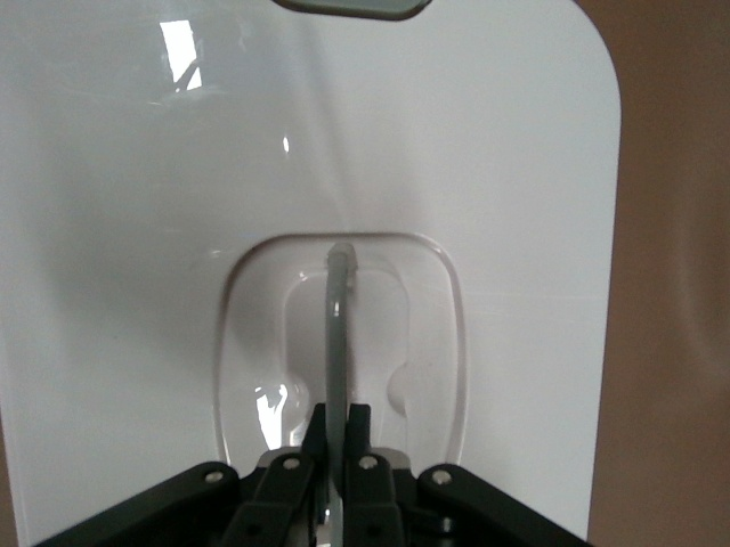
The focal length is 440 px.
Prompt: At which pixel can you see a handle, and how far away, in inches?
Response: column 337, row 329, 6 inches

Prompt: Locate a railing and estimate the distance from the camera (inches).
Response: no railing in this image

